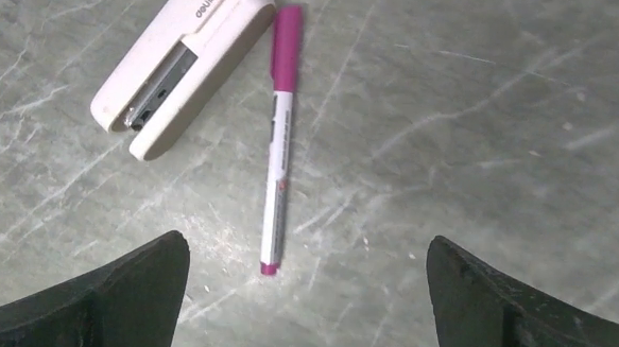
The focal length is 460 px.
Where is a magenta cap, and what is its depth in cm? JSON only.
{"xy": [287, 51], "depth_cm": 23.2}
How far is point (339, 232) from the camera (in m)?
0.255
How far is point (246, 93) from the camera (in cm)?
24.7
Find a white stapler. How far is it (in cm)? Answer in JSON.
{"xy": [184, 56], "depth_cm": 22.3}
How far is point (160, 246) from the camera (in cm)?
12.4
